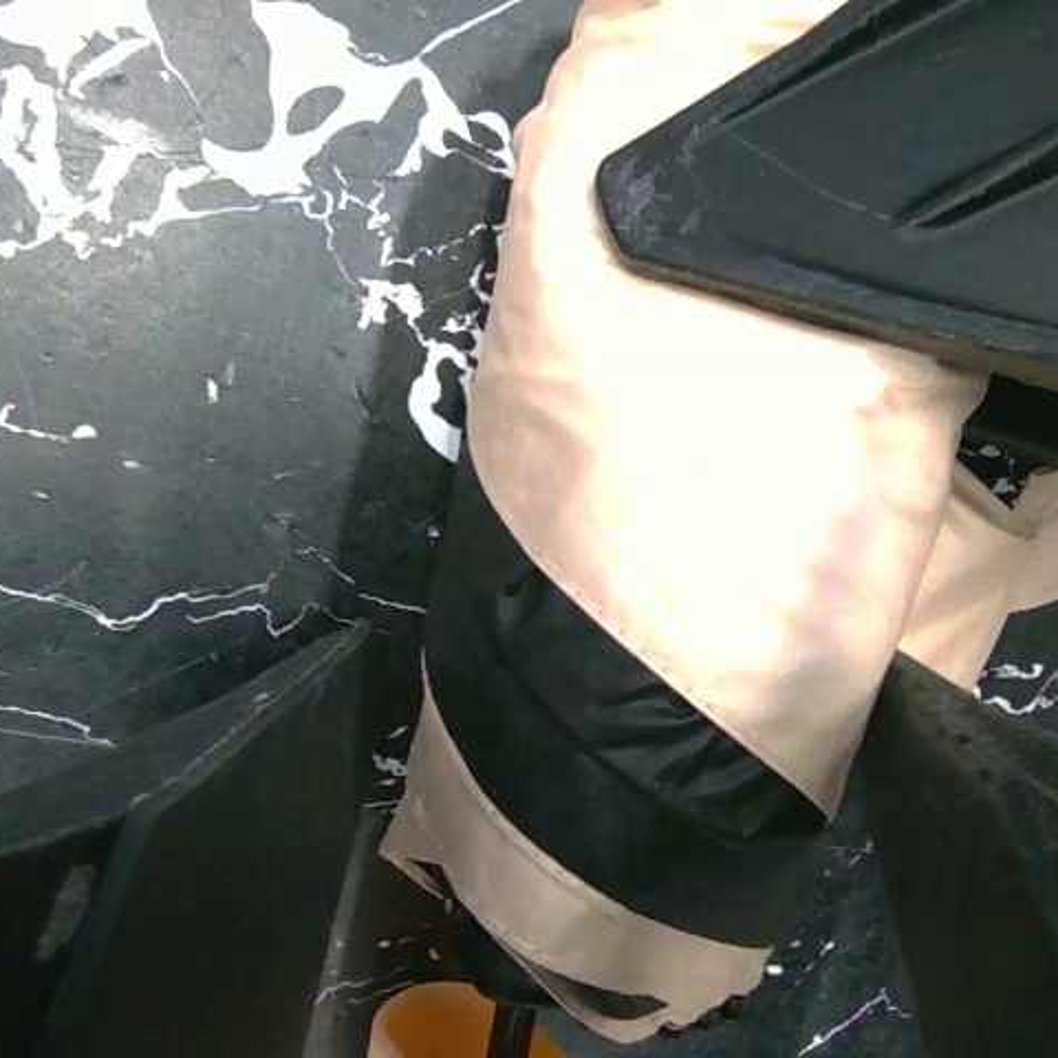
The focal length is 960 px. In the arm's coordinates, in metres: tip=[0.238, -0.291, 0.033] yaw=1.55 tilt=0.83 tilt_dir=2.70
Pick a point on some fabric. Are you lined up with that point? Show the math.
Fabric: pixel (724, 530)
Going straight down, the gripper lands at: (604, 651)
Error right in the image ≈ -0.001 m
Error up in the image ≈ 0.024 m
Image right, in the arm's axes = (cos(yaw), sin(yaw)) = (cos(1.55), sin(1.55)) = (0.021, 1.000)
Image up, in the arm's axes = (-sin(yaw), cos(yaw)) = (-1.000, 0.021)
Move = error right × image right + error up × image up = -0.001 × (0.021, 1.000) + 0.024 × (-1.000, 0.021) = (-0.024, 0.000) m
New position = tip + move = (0.238, -0.291) + (-0.024, 0.000) = (0.214, -0.291) m
Distance to move = √((-0.024)² + 0.000²) = 0.024 m
Lined up (within 0.02 m)? 0.024 ≥ 0.02, so no
